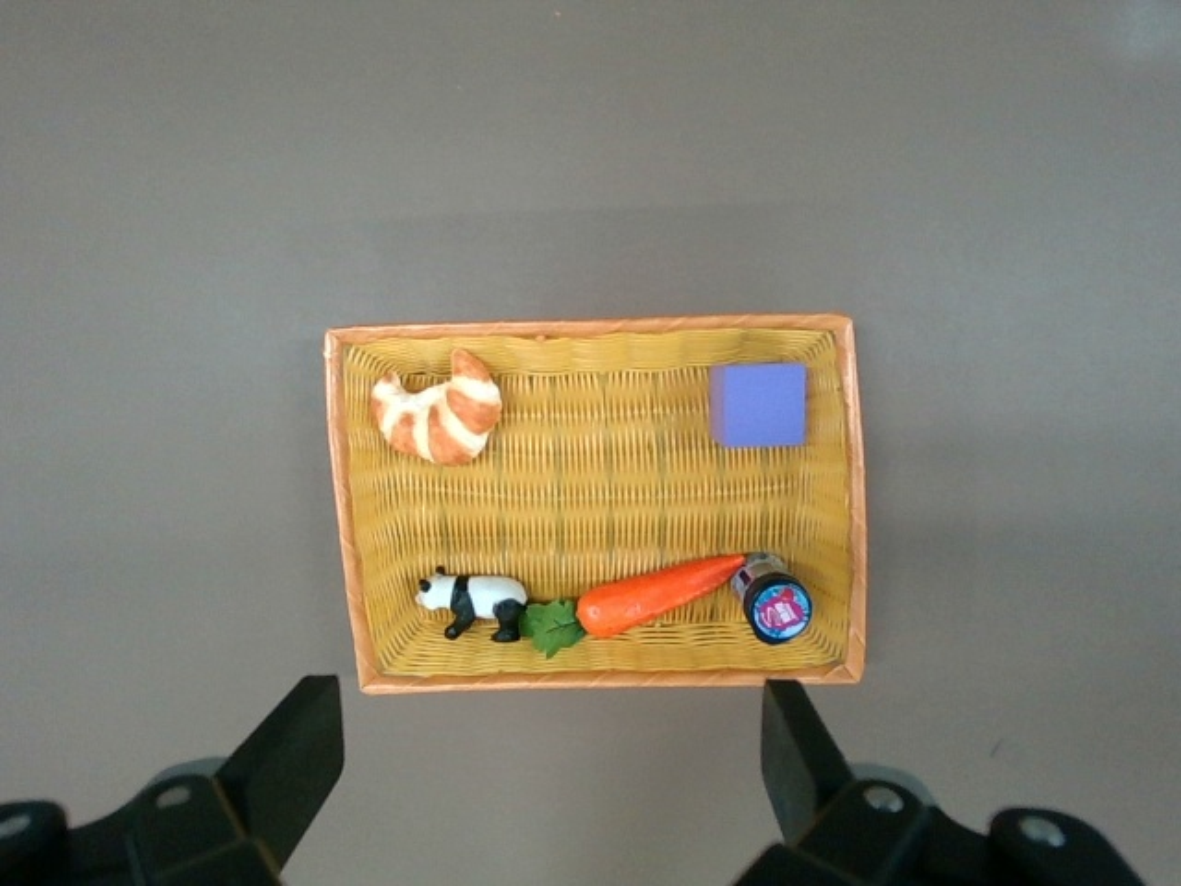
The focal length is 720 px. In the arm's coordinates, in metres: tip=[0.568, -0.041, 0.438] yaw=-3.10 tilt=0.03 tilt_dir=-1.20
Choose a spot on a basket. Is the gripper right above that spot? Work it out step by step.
Basket: at (600, 480)
Where the gripper would land: (590, 494)
Offset right in the picture ≈ 0.009 m
Offset up in the picture ≈ 0.012 m
Picture right, in the arm's axes = (cos(yaw), sin(yaw)) = (cos(-3.10), sin(-3.10)) = (-0.999, -0.042)
Picture up, in the arm's axes = (-sin(yaw), cos(yaw)) = (0.042, -0.999)
Move = offset right × picture right + offset up × picture up = 0.009 × (-0.999, -0.042) + 0.012 × (0.042, -0.999) = (-0.008, -0.012) m
Target = tip + move = (0.568, -0.041) + (-0.008, -0.012) = (0.560, -0.053) m
Length of the move = √((-0.008)² + (-0.012)²) = 0.014 m
Lined up (within 0.02 m)? 0.014 < 0.02, so yes
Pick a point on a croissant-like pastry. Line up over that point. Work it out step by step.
Croissant-like pastry: at (440, 423)
Where the gripper would land: (590, 494)
Offset right in the picture ≈ -0.111 m
Offset up in the picture ≈ 0.063 m
Picture right, in the arm's axes = (cos(yaw), sin(yaw)) = (cos(-3.10), sin(-3.10)) = (-0.999, -0.042)
Picture up, in the arm's axes = (-sin(yaw), cos(yaw)) = (0.042, -0.999)
Move = offset right × picture right + offset up × picture up = -0.111 × (-0.999, -0.042) + 0.063 × (0.042, -0.999) = (0.114, -0.058) m
Target = tip + move = (0.568, -0.041) + (0.114, -0.058) = (0.682, -0.099) m
Length of the move = √(0.114² + (-0.058)²) = 0.128 m
Lined up before the move (within 0.02 m)? 0.128 ≥ 0.02, so no
